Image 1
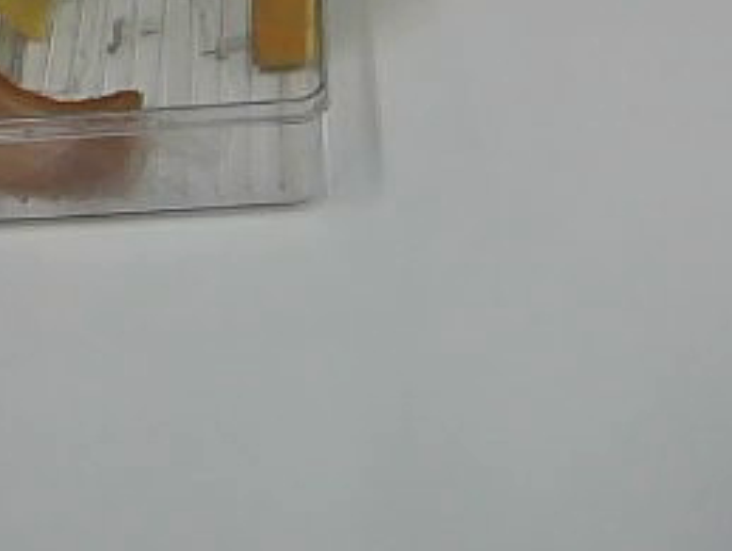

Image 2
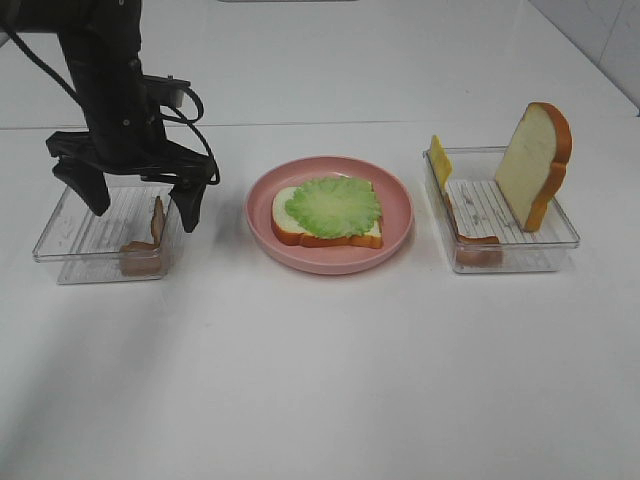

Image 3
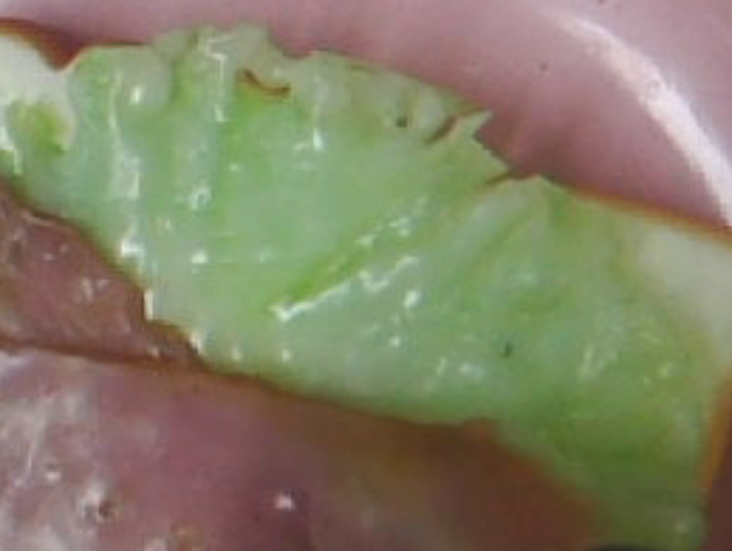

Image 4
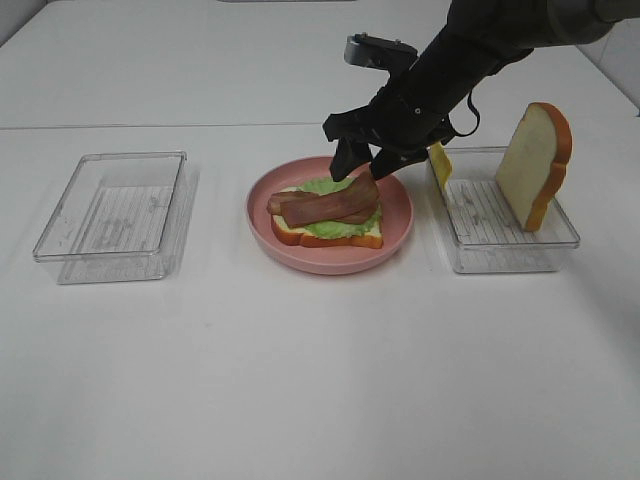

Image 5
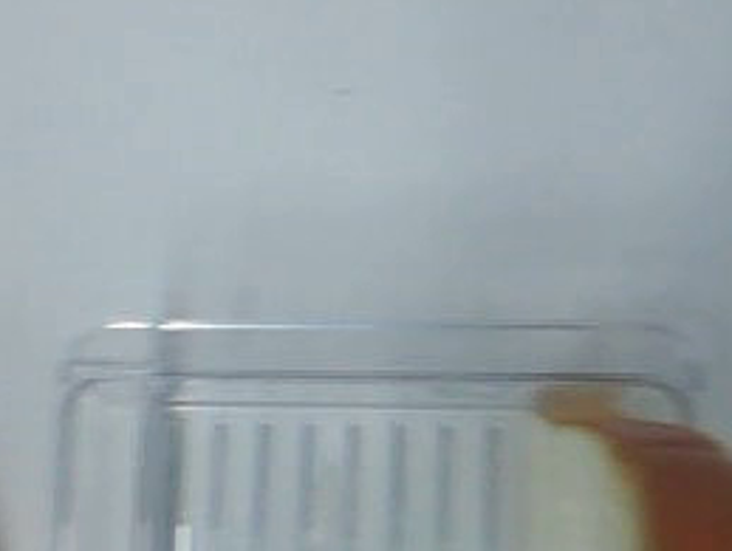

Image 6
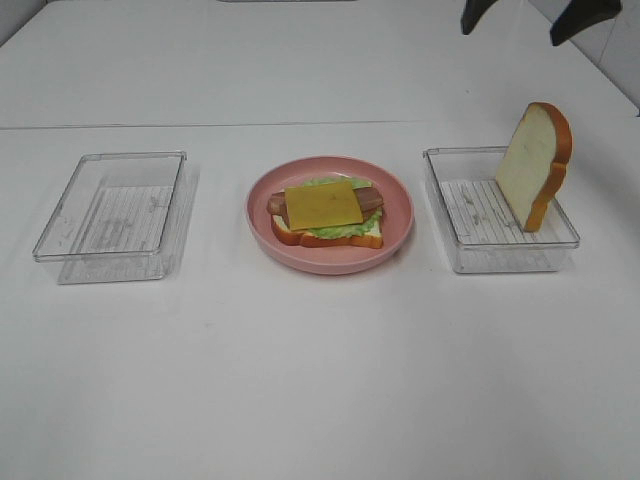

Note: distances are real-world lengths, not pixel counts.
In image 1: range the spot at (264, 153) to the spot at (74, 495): 12 cm.
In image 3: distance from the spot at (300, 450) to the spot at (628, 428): 4 cm.
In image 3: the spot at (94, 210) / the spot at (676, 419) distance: 8 cm.
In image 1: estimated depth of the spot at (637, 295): 44 cm.
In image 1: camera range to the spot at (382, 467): 40 cm.
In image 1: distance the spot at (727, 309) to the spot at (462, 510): 11 cm.
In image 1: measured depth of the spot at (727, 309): 43 cm.
